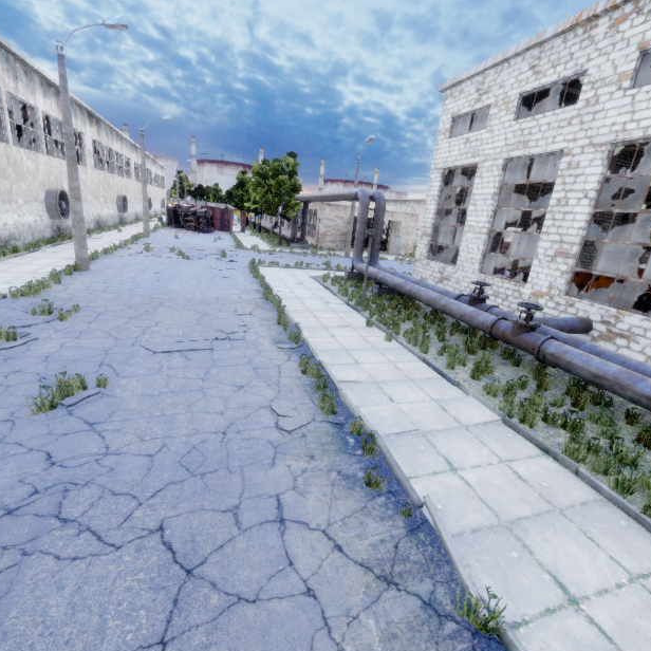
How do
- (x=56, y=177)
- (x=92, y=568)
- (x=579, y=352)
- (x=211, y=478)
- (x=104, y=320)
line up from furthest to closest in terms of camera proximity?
(x=56, y=177) → (x=104, y=320) → (x=579, y=352) → (x=211, y=478) → (x=92, y=568)

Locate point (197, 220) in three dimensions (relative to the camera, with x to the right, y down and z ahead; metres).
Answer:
(-15.84, -13.03, 41.69)

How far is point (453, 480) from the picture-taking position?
206 inches

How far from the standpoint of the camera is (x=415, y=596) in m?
3.55

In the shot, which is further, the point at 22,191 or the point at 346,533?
the point at 22,191

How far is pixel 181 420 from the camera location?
5955mm

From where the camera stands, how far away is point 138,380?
23.1ft

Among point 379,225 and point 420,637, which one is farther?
point 379,225

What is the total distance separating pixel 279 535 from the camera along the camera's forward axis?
13.3ft

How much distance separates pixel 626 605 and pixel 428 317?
10.7m

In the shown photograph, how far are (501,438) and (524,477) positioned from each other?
1030 millimetres

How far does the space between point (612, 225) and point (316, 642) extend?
33.0m

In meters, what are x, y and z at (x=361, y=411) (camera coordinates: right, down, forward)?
(0.73, 1.72, 6.79)

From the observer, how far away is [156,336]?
9356 mm

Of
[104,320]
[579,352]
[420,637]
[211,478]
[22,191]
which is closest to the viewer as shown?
[420,637]

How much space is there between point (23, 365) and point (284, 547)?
22.7 ft

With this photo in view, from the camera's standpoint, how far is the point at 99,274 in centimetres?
1556

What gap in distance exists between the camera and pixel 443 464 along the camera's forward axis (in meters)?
5.55

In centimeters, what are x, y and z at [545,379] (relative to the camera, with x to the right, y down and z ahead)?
(561, 138, 858)

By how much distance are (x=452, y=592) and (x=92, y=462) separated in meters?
4.88

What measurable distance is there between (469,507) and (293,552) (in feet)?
8.31

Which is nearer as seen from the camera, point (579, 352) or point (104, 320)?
point (579, 352)

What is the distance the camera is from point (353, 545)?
13.2ft
